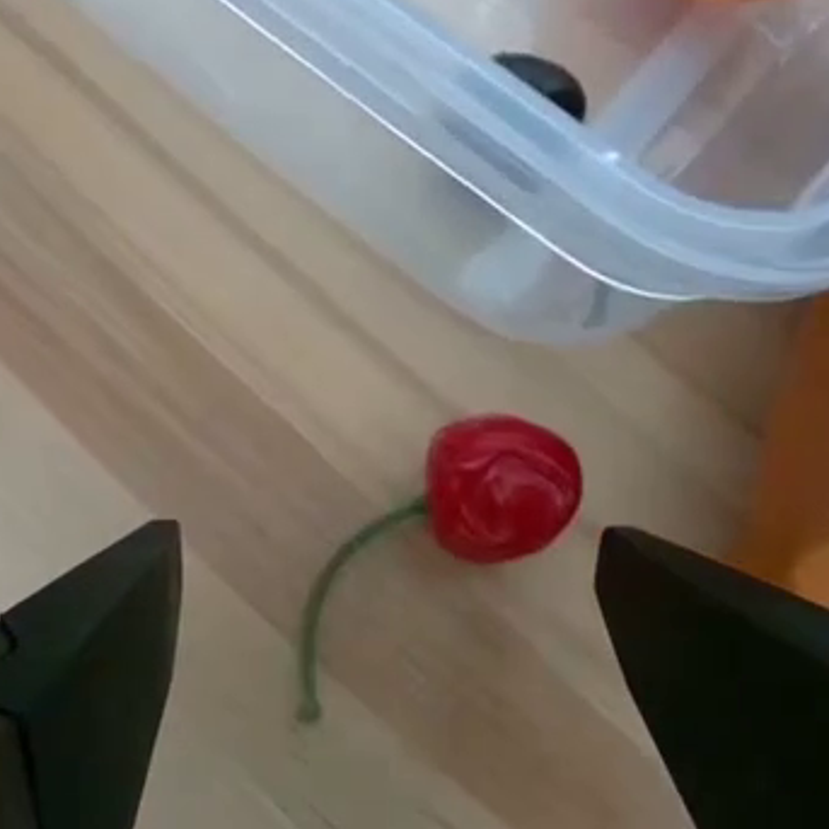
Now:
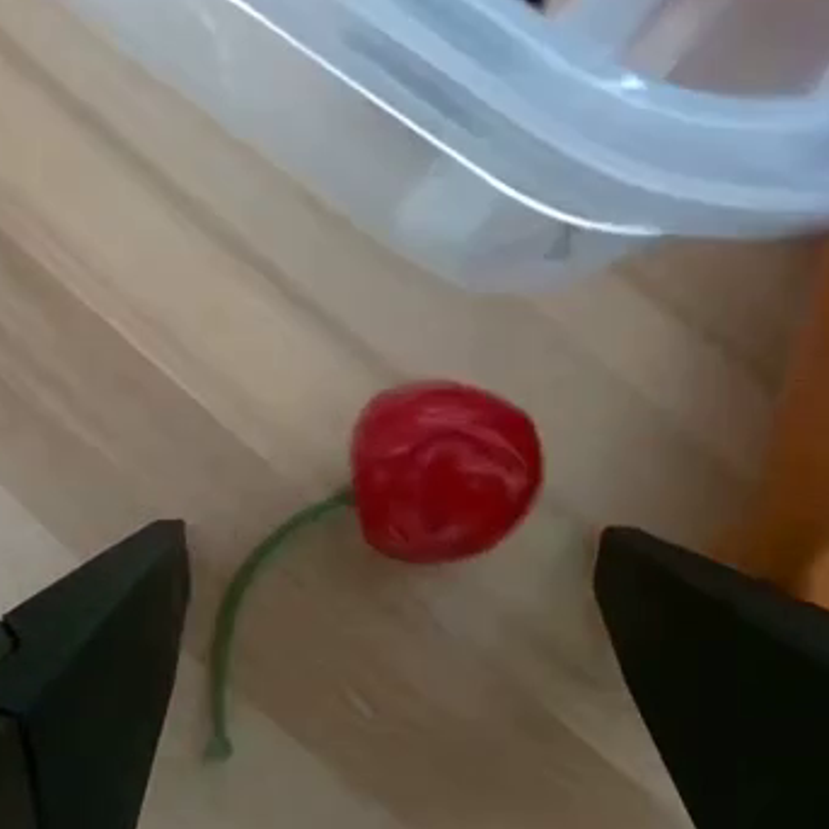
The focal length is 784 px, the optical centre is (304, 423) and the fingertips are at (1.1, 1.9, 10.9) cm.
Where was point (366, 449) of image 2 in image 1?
[443, 463]
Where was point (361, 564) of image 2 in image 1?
[431, 561]
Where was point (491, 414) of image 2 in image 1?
[542, 440]
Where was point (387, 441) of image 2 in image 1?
[460, 457]
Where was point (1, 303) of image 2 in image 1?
[126, 335]
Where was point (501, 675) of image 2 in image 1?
[540, 660]
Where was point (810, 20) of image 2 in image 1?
[788, 151]
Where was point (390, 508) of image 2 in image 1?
[460, 514]
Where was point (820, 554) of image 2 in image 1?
[803, 557]
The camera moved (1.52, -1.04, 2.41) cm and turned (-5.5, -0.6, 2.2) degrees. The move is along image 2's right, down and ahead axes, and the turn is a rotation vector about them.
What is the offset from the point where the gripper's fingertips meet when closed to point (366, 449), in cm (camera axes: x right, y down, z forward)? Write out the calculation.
In image 1: (443, 463)
Lens distortion: small
With the camera's turn undone = (443, 463) rotated by (5.5, 0.6, -2.2) degrees = (451, 382)
Disparity in x = 451 - 366 = 85 px
Pixels from centre = 451 - 304 = 147 px
Depth = (focal length * move right - pixels from centre * move ahead) / disparity = (784 * 1.52 - 147 * 2.41) / 85 = (1191.68 - 354.27) / 85 = 837.41 / 85 = 9.9 cm
Right of the camera = (x - centre x) * depth / focal length = (366 - 304) * 9.9 / 784 = 0.8 cm
Down from the camera = (y - centre y) * depth / focal length = (449 - 423) * 9.9 / 784 = 0.3 cm
From the fingertips = (right, down, depth) - fingertips = (0.8, 0.3, 9.9) - (1.1, 1.9, 10.9) = (-0.3, -1.6, -1.0) cm
Between the fingers? no
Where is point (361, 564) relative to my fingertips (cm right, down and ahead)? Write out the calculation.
In image 1: (431, 561)
Lens distortion: small
With the camera's turn undone = (431, 561) rotated by (5.5, 0.6, -2.2) degrees = (442, 480)
Disparity in y = 480 - 564 = -84 px
Pixels from centre = 480 - 423 = 57 px
Depth = (focal length * move down - pixels from centre * move ahead) / disparity = (784 * (-1.04) - 57 * 2.41) / (-84) = (-815.36 - 137.37) / (-84) = -952.73 / (-84) = 11.3 cm
Right of the camera = (x - centre x) * depth / focal length = (361 - 304) * 11.3 / 784 = 0.8 cm
Down from the camera = (y - centre y) * depth / focal length = (564 - 423) * 11.3 / 784 = 2.0 cm
From the fingertips = (right, down, depth) - fingertips = (0.8, 2.0, 11.3) - (1.1, 1.9, 10.9) = (-0.3, 0.1, 0.4) cm
Between the fingers? yes
